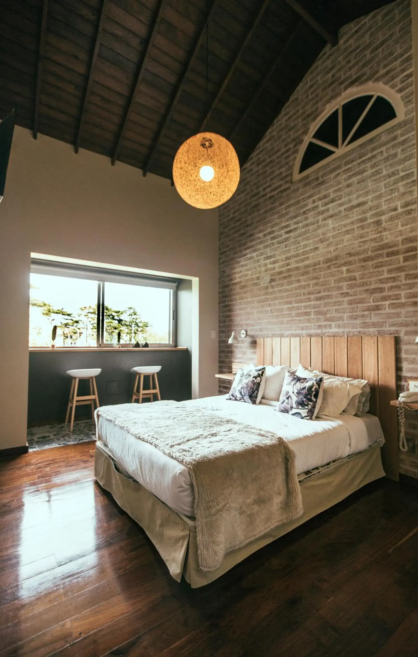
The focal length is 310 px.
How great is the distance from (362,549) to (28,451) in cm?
336

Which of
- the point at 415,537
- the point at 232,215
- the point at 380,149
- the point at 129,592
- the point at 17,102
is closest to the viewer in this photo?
the point at 129,592

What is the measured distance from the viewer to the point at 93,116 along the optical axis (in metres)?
3.89

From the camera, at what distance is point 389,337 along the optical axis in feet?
9.28

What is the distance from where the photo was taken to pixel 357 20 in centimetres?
330

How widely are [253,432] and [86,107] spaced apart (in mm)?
4069

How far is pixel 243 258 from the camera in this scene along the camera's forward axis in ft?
15.6

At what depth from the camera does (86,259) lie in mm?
4102

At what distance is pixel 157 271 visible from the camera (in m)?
4.69

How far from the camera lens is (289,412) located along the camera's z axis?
2840 mm

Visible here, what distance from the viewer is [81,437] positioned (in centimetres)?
398

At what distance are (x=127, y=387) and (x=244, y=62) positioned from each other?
15.7 ft

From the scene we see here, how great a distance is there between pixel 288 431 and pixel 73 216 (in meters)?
3.61

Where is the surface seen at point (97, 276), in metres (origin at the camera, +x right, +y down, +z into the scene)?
(-1.79, -0.83, 5.04)

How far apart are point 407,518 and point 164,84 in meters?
4.97

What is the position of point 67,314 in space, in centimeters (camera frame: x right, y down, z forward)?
(-222, -21, 493)

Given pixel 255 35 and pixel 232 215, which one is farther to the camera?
pixel 232 215

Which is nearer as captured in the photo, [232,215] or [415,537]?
[415,537]

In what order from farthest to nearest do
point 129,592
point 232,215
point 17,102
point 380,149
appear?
1. point 232,215
2. point 17,102
3. point 380,149
4. point 129,592

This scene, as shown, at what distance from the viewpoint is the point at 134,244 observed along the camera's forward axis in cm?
448

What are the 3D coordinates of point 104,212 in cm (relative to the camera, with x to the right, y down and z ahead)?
(-140, -156, 424)

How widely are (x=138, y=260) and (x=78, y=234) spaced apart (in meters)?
0.85

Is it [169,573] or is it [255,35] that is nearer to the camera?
[169,573]
